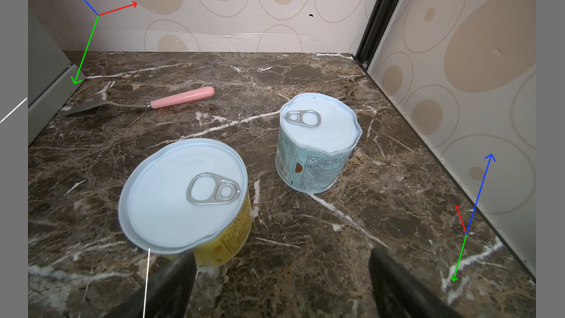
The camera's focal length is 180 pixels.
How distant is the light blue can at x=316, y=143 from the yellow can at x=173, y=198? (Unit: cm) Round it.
~11 cm
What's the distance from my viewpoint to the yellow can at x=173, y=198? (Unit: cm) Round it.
11 cm or so.
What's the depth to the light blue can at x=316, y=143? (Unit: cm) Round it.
The light blue can at x=316, y=143 sits about 15 cm away.
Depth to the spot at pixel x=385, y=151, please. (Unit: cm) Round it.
I'd estimate 23 cm.
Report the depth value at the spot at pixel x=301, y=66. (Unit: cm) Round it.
I'd estimate 34 cm.
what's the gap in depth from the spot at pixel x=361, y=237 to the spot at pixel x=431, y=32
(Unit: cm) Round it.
13 cm.
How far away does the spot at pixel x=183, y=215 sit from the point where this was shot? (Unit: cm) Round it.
About 10 cm.
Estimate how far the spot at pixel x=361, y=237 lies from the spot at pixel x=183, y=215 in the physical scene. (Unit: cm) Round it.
It's about 15 cm.
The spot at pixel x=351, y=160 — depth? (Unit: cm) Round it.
22 cm or so.
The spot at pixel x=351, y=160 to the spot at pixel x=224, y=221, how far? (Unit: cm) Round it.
About 17 cm.
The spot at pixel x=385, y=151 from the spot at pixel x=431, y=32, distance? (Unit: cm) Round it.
I get 23 cm.
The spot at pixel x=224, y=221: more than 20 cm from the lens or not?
No.
